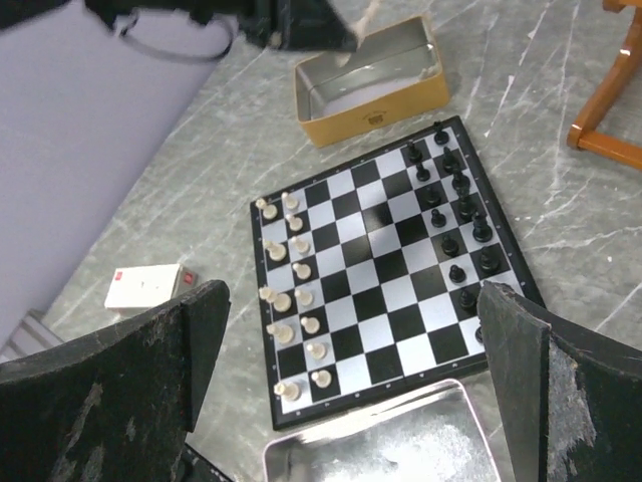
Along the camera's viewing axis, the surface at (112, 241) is 69.1 cm out.
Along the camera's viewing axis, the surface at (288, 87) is 67.0 cm out.
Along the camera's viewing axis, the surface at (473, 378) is 38.5 cm out.
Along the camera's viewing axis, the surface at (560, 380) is 8.1 cm out.
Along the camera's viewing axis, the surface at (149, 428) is 10.3 cm out.
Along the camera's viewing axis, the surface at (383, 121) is 54.6 cm out.
